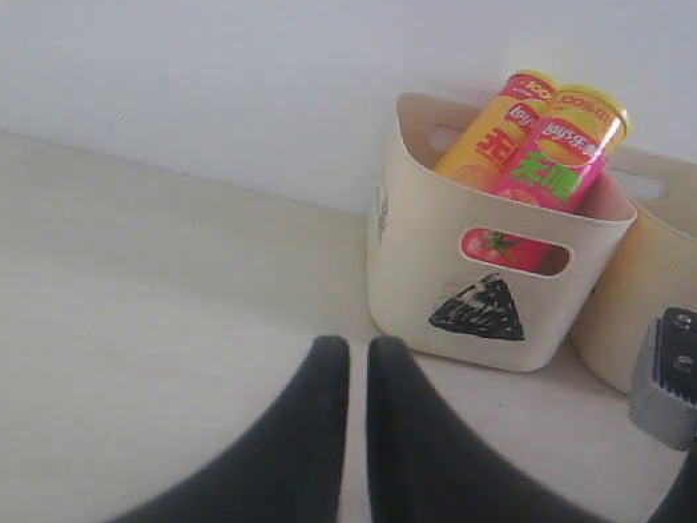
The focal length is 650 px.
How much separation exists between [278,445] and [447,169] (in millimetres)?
509

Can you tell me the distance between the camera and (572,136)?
500 millimetres

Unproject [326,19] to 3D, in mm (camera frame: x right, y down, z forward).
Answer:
(-20, -219, 585)

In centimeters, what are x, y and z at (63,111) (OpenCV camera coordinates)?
(-27.4, -14.5, 63.8)

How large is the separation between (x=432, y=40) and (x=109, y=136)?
0.327 m

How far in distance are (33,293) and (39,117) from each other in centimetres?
26.7

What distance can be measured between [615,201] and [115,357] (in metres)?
0.363

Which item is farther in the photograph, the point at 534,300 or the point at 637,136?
the point at 637,136

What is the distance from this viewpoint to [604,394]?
1.648 feet

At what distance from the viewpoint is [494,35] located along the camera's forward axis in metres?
0.589

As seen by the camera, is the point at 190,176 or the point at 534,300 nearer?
the point at 534,300

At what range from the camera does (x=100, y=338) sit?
42.4 centimetres

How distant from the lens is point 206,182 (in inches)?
26.19

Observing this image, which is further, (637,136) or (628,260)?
(637,136)

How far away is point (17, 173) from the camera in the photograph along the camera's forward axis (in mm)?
586

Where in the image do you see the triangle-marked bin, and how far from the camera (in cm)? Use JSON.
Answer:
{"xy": [413, 248], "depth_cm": 45.7}

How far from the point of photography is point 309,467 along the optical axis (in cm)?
7.3

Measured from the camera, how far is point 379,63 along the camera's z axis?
0.604 m
